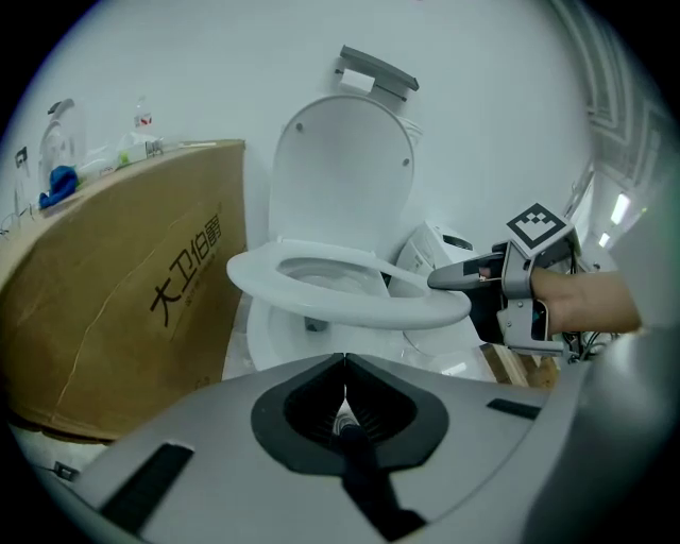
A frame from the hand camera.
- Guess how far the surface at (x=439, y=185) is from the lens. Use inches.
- Around 27.7 inches.
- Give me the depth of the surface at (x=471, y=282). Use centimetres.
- Maybe 15.9 centimetres.
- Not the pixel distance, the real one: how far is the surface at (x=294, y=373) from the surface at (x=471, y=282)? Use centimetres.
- It comes to 20.0 centimetres.
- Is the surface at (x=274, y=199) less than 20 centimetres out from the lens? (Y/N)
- N.
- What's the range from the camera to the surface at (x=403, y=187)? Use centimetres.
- Close to 39.8 centimetres.
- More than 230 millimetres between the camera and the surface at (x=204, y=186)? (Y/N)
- Y.
